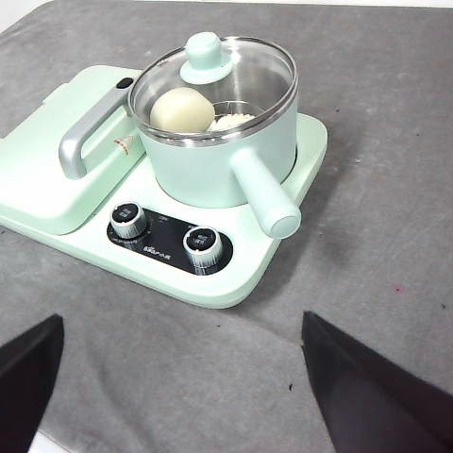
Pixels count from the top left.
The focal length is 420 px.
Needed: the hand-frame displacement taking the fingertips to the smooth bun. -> left: 1 mm, then up: 25 mm, then forward: 329 mm
